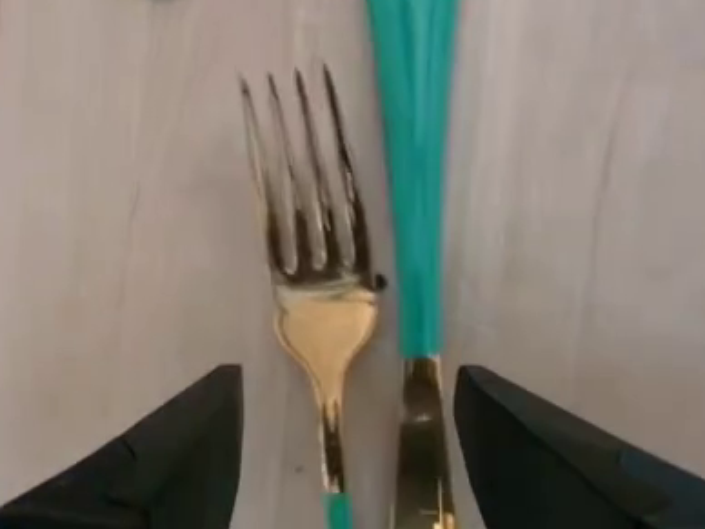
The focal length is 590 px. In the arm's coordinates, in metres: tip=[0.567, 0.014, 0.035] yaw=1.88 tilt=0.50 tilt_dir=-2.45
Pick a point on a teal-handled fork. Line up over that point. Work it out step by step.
Teal-handled fork: at (324, 280)
Where the gripper would land: (367, 377)
Gap right in the picture ≈ -0.010 m
Gap up in the picture ≈ 0.022 m
Picture right, in the arm's axes = (cos(yaw), sin(yaw)) = (cos(1.88), sin(1.88)) = (-0.304, 0.953)
Picture up, in the arm's axes = (-sin(yaw), cos(yaw)) = (-0.953, -0.304)
Move = gap right * picture right + gap up * picture up = -0.010 * (-0.304, 0.953) + 0.022 * (-0.953, -0.304) = (-0.018, -0.016) m
New position = tip + move = (0.567, 0.014) + (-0.018, -0.016) = (0.549, -0.002) m
Distance to move = sqrt((-0.018)^2 + (-0.016)^2) = 0.024 m
Lined up to begin with (within 0.02 m)? 0.024 >= 0.02, so no
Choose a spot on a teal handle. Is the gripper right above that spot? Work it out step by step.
Teal handle: at (406, 60)
Where the gripper would land: (367, 377)
Gap right in the picture ≈ 0.010 m
Gap up in the picture ≈ 0.072 m
Picture right, in the arm's axes = (cos(yaw), sin(yaw)) = (cos(1.88), sin(1.88)) = (-0.304, 0.953)
Picture up, in the arm's axes = (-sin(yaw), cos(yaw)) = (-0.953, -0.304)
Move = gap right * picture right + gap up * picture up = 0.010 * (-0.304, 0.953) + 0.072 * (-0.953, -0.304) = (-0.072, -0.012) m
New position = tip + move = (0.567, 0.014) + (-0.072, -0.012) = (0.495, 0.002) m
Distance to move = sqrt((-0.072)^2 + (-0.012)^2) = 0.073 m
Lined up (within 0.02 m)? 0.073 >= 0.02, so no
